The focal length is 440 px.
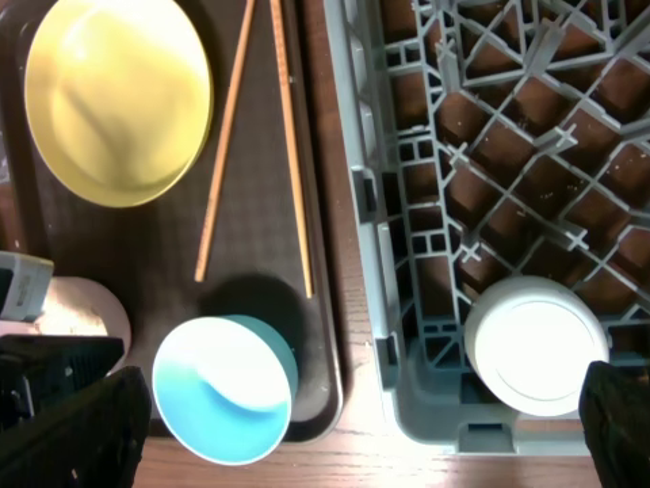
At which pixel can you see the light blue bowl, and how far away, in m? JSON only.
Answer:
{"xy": [221, 393], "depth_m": 0.392}

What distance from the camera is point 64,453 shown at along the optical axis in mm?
73

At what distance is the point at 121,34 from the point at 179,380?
0.968 feet

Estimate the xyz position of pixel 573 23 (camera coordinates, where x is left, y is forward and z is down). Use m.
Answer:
(-0.159, 0.267, -0.141)

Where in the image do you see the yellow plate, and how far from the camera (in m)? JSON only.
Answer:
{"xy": [117, 94], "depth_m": 0.392}

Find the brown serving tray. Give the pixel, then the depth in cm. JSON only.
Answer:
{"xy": [320, 393], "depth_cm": 36.7}

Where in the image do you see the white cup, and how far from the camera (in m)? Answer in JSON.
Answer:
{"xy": [538, 344], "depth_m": 0.192}

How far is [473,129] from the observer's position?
0.995 ft

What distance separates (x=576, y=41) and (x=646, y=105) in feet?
0.200

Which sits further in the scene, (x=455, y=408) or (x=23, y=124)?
(x=23, y=124)

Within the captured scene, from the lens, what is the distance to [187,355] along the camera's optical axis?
0.372m

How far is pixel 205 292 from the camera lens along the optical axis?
391 mm

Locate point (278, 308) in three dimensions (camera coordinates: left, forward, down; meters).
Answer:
(0.038, 0.370, 0.053)

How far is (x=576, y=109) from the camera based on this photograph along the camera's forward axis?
27.1cm

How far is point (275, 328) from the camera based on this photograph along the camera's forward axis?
37.3 centimetres

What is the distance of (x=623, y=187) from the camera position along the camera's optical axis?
278 mm

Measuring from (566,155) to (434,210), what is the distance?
0.096 metres

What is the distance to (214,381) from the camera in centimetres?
39.1

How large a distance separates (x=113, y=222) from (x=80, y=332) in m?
0.099

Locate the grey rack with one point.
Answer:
[400,271]

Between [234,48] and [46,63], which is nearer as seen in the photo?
[234,48]

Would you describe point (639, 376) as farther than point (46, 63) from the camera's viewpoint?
No
